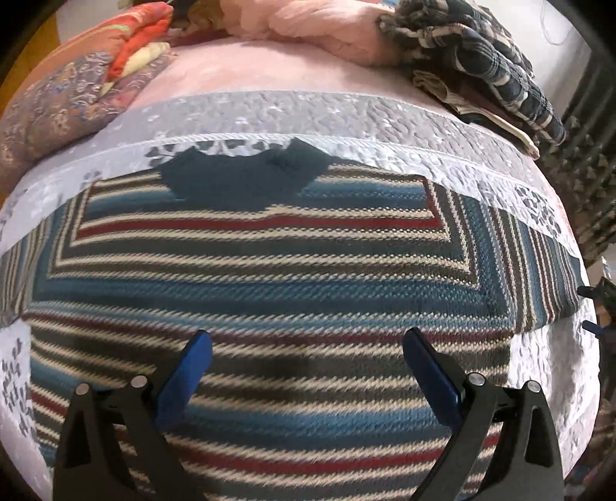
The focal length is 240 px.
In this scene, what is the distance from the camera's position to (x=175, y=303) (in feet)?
0.544

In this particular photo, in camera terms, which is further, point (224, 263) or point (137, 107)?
point (137, 107)

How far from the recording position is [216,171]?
223 millimetres

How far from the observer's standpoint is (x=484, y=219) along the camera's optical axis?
22.6 cm

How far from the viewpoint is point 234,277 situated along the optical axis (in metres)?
0.181

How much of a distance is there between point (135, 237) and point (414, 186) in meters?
0.293

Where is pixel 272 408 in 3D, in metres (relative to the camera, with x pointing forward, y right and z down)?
(0.141, -0.024, 0.102)

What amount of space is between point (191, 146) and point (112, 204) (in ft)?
0.409

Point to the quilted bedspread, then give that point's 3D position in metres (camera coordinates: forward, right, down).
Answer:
(346,119), at (0.300, 0.058, -0.211)

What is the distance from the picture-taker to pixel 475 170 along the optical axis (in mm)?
284

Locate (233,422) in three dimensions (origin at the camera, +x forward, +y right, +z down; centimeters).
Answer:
(13.3, -5.2, 11.4)

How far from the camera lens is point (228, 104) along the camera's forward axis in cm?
30.2

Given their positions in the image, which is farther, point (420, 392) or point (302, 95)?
point (302, 95)

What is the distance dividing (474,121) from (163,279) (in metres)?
0.651

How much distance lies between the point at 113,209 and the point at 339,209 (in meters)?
0.246

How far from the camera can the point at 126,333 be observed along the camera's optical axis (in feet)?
0.484

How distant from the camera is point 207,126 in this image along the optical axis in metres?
0.272

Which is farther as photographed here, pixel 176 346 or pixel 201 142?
pixel 201 142
